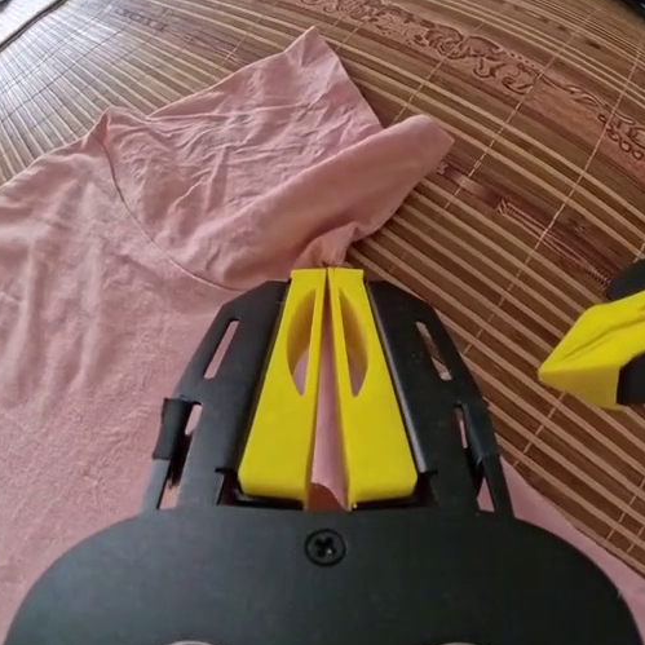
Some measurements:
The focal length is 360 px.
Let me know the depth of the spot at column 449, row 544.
0.051m
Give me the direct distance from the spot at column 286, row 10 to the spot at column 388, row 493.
0.398m
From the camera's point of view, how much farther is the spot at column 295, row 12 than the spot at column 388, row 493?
0.205m
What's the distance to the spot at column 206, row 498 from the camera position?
0.063m
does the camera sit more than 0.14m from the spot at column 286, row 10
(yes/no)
Yes
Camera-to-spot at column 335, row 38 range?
0.258m
